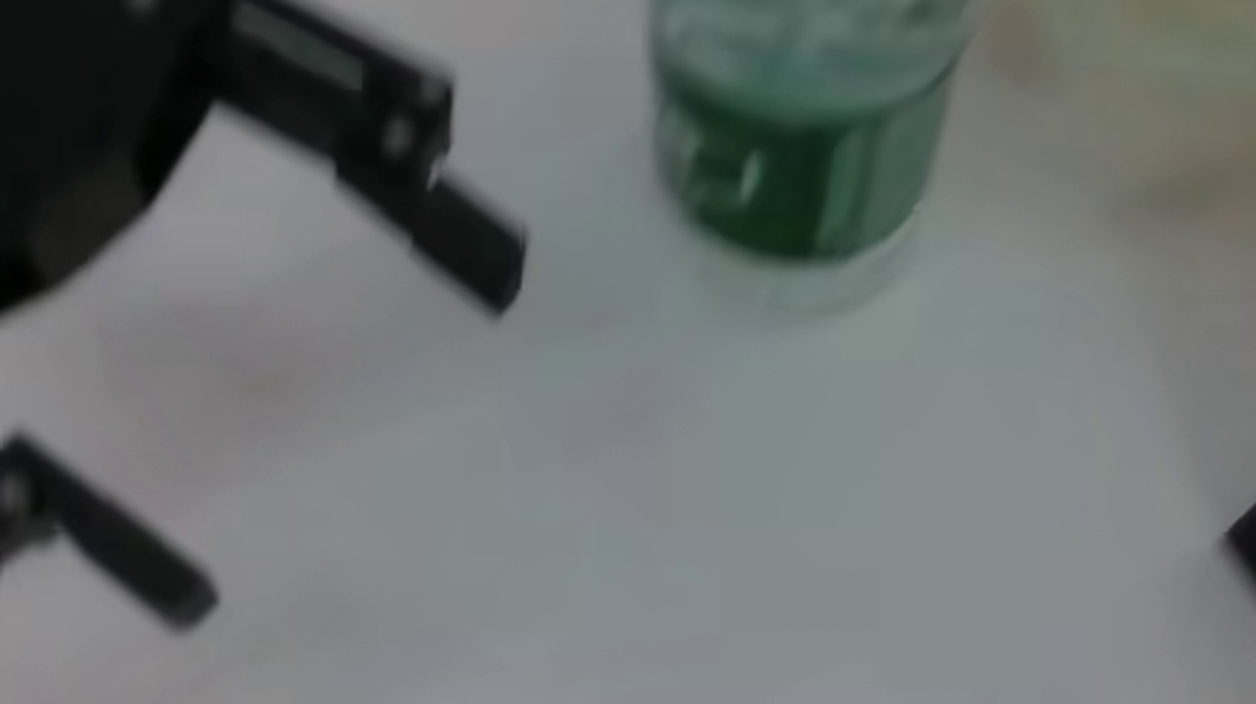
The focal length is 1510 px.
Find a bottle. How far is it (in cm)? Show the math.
Location: (820, 91)
Opposite edges: (655, 77), (952, 77)
Size in pixels = 952 − 655 = 297 px
Real size ≈ 5.3 cm
Distance from the camera = focal length × real size ÷ size in pixels = 1510 × 5.3 ÷ 297 = 26.9 cm
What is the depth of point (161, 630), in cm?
30.9
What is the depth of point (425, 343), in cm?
33.6
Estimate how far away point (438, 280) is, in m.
0.34
